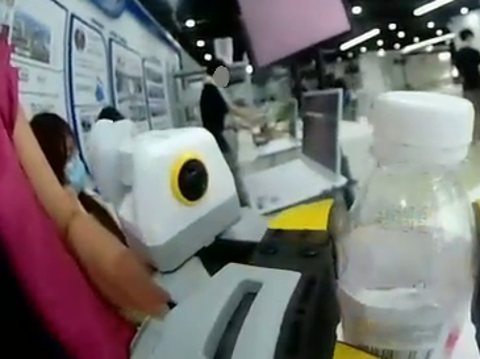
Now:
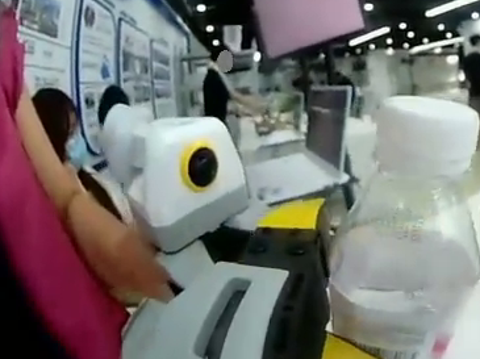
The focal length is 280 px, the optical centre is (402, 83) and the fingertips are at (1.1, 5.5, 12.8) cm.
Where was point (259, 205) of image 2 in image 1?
[254, 215]
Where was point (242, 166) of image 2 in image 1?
[234, 176]
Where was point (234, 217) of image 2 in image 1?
[229, 229]
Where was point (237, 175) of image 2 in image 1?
[227, 186]
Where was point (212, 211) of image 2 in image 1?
[205, 225]
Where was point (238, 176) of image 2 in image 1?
[229, 187]
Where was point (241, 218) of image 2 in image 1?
[236, 229]
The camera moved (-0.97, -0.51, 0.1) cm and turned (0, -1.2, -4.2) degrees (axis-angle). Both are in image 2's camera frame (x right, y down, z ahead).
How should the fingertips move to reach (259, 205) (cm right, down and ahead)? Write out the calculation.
Match in image 1: (254, 215)
Lens distortion: too large to triangulate
Depth ~ 15.7 cm
Right of the camera ~ -9.6 cm
Down from the camera ~ 8.2 cm
Offset = (right, down, depth) - fingertips = (-9.6, 8.2, 15.7) - (1.1, 5.5, 12.8) = (-10.7, 2.7, 2.9) cm
Between the fingers? no
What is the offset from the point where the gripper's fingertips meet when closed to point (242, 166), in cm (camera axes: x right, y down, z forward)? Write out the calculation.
Match in image 1: (234, 176)
Lens distortion: too large to triangulate
Depth ~ 14.2 cm
Right of the camera ~ -9.6 cm
Down from the camera ~ 5.0 cm
Offset = (right, down, depth) - fingertips = (-9.6, 5.0, 14.2) - (1.1, 5.5, 12.8) = (-10.7, -0.5, 1.4) cm
Between the fingers? no
